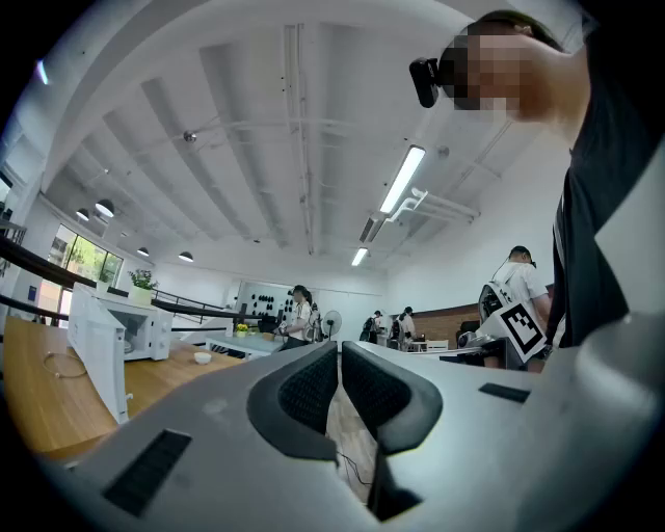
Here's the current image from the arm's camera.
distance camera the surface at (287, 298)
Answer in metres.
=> roughly 6.22 m
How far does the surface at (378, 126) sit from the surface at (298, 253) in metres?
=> roughly 4.78 m
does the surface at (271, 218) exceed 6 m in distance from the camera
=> no
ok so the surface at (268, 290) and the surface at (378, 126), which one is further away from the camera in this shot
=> the surface at (268, 290)
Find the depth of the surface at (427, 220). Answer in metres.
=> roughly 2.95 m
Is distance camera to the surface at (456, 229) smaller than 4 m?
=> yes
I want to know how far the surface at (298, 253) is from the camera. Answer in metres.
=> roughly 5.78 m
